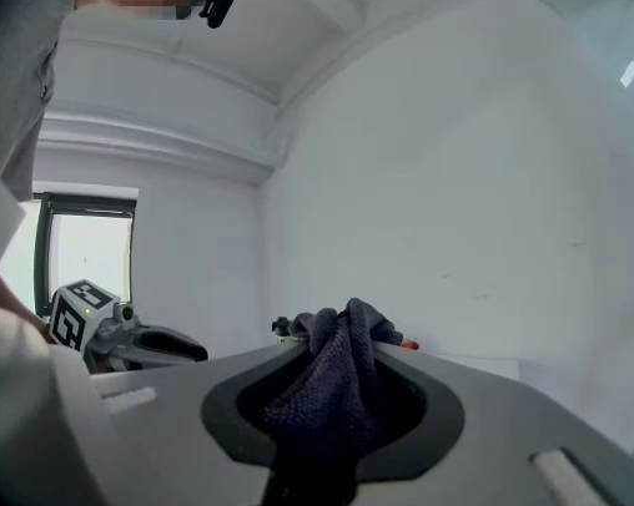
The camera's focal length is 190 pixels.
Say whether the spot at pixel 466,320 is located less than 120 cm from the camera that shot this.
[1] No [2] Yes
[2]

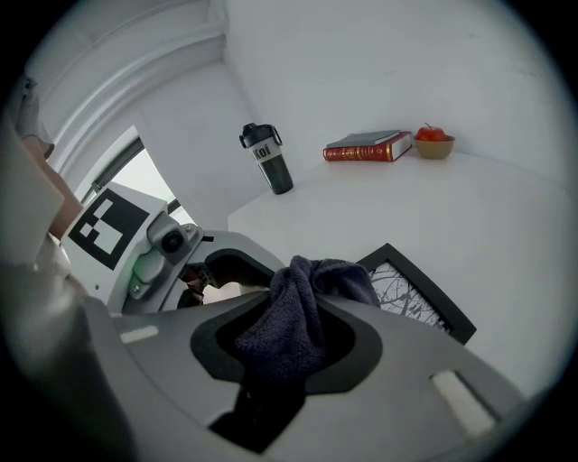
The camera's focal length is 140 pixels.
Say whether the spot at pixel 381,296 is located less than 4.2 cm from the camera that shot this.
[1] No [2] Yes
[1]

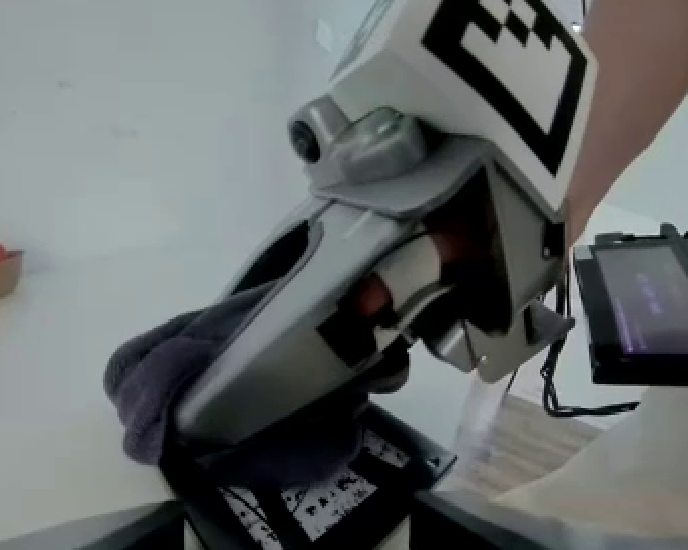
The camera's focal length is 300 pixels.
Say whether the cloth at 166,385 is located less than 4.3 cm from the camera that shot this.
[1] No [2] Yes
[1]

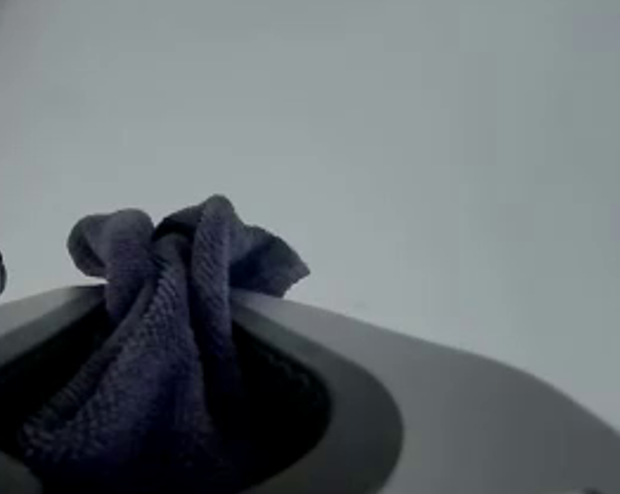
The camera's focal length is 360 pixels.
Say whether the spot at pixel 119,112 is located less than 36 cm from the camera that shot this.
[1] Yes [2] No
[2]

